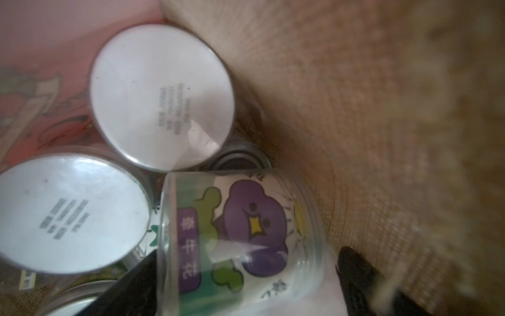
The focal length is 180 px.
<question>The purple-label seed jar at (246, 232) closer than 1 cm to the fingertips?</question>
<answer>nope</answer>
